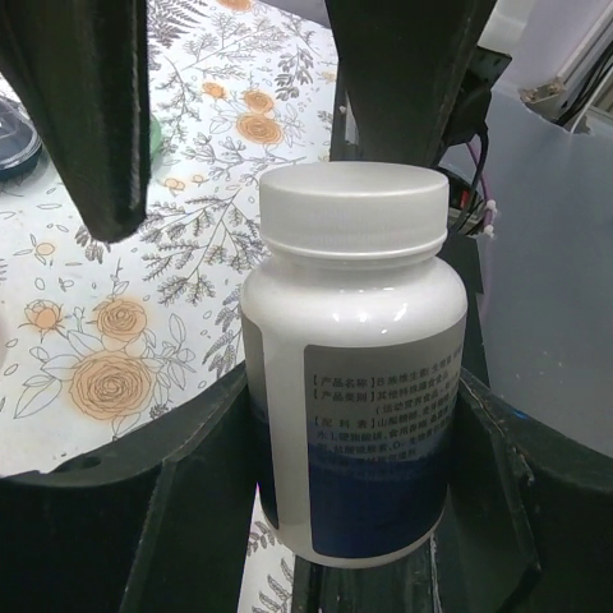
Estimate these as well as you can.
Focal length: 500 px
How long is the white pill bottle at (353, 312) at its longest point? The maximum extent of the white pill bottle at (353, 312) is roughly 9.3 cm.
